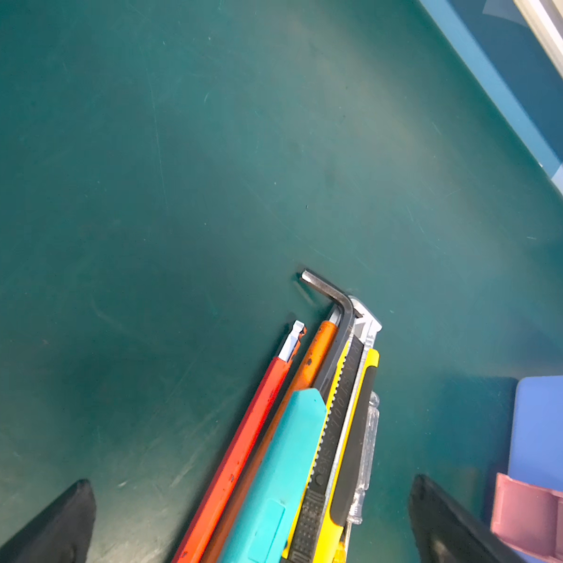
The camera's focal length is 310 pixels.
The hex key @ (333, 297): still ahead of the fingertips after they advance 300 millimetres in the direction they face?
no

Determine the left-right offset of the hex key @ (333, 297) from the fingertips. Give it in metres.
right: 0.057

